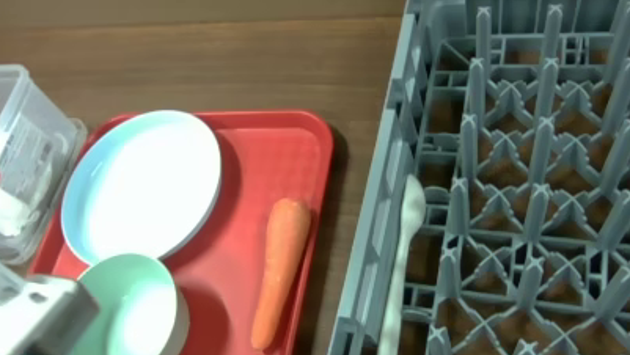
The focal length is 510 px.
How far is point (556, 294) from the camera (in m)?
0.376
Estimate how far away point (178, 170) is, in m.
0.533
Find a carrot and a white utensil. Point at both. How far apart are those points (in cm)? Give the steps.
Carrot: at (288, 226), depth ≈ 43.2 cm
White utensil: at (413, 201), depth ≈ 40.4 cm
Gap across the image ≈ 10.3 cm
Depth gap = 43.2 − 40.4 = 2.8 cm
Straight-line distance = √(gap across the image² + depth gap²) = √(10.3² + 2.8²) = 10.7 cm
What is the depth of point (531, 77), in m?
0.459
